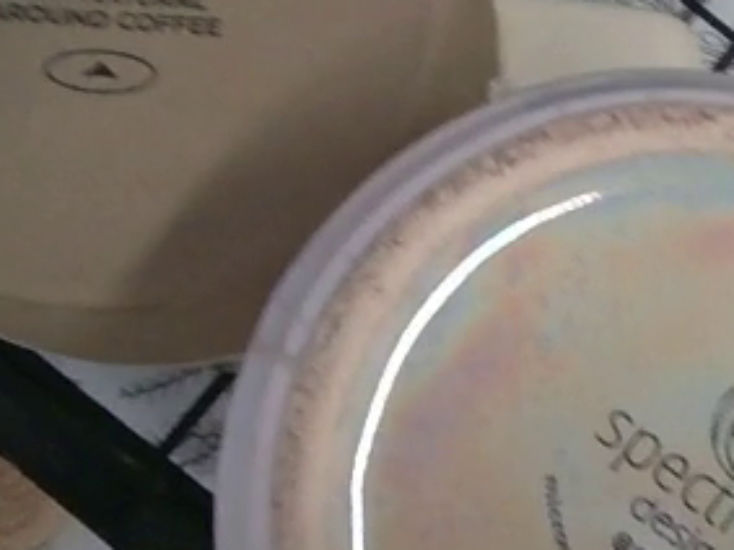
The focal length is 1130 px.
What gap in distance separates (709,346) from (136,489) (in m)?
0.11

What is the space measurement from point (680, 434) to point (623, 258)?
0.02 m

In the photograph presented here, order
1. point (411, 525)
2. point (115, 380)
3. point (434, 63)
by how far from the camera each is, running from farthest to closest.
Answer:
point (115, 380) > point (434, 63) > point (411, 525)

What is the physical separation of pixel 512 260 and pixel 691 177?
0.062 feet

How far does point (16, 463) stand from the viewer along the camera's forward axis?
18.0 centimetres

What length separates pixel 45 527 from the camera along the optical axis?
0.26m

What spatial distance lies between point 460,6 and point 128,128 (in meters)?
0.04

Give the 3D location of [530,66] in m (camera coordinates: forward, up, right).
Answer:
(0.163, 0.030, 0.024)

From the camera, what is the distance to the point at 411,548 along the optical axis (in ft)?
0.33

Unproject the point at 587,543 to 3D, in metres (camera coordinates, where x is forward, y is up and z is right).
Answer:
(0.102, -0.025, 0.020)

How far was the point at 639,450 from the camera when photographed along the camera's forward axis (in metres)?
0.10

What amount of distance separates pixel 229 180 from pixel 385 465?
58 millimetres

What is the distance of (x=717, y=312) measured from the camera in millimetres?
103

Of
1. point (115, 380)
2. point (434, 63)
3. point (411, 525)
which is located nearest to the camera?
point (411, 525)

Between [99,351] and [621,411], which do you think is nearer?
[621,411]

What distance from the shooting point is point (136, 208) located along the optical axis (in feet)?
0.49

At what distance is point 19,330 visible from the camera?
0.516 ft

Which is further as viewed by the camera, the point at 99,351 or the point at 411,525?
the point at 99,351

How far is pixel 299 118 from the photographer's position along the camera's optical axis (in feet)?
0.49

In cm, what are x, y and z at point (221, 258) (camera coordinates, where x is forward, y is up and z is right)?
(14.8, 0.2, -1.7)

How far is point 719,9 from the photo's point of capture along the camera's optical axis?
0.25m

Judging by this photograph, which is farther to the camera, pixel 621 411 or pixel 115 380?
pixel 115 380

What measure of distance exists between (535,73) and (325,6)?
0.104 ft
